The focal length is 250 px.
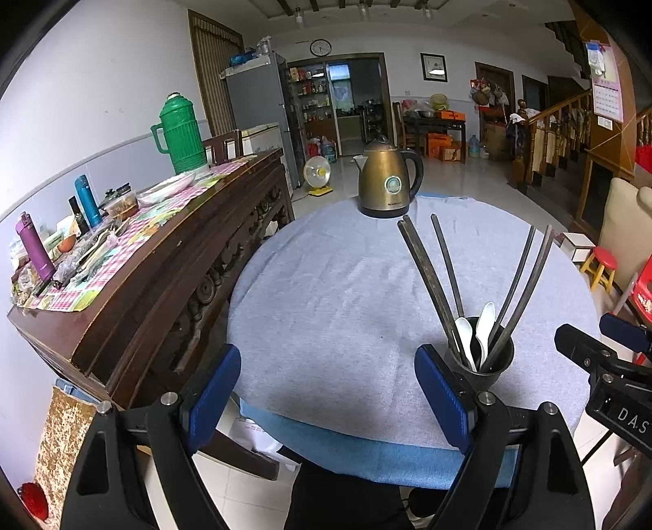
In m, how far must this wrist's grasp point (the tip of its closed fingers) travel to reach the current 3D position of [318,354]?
0.26

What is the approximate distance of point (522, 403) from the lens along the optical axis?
0.768ft

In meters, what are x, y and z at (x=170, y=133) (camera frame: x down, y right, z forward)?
(-0.492, -0.520, 0.615)

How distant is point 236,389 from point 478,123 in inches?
213.38

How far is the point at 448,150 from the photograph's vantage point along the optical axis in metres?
3.38

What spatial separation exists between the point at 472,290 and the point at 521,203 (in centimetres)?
267.7

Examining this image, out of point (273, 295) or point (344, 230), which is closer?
point (273, 295)

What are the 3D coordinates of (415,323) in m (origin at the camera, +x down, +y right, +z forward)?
(0.072, 0.148, 0.389)

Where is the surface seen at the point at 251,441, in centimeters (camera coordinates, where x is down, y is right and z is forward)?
(47.1, -21.6, 59.9)

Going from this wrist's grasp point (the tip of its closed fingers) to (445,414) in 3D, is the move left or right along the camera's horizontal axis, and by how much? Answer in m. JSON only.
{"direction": "right", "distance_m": 0.046}

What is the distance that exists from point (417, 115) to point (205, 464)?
465.3 centimetres

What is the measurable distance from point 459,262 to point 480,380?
0.35 m

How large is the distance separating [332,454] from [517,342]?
1.090 ft

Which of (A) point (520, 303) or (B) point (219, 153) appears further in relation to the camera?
(B) point (219, 153)

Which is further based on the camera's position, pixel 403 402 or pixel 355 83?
pixel 355 83

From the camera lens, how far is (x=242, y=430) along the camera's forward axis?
0.63 meters

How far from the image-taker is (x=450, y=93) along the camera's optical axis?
126.12 inches

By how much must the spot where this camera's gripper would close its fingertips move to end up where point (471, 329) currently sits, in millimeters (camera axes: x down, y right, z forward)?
(18, 159, 104)

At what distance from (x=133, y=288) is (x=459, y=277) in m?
0.56

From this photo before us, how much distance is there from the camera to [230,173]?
62.5cm

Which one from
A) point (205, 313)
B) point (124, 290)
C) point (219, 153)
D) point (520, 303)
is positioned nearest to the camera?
point (520, 303)

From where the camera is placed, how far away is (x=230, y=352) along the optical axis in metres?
0.10

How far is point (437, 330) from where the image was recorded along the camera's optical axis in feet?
1.22

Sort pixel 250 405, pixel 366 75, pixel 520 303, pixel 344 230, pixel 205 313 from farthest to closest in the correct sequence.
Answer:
pixel 366 75 → pixel 344 230 → pixel 205 313 → pixel 250 405 → pixel 520 303

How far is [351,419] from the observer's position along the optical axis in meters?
0.28

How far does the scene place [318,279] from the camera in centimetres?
52.1

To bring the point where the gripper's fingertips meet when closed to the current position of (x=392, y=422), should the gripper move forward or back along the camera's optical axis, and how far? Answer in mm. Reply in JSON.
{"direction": "forward", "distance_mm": 136}
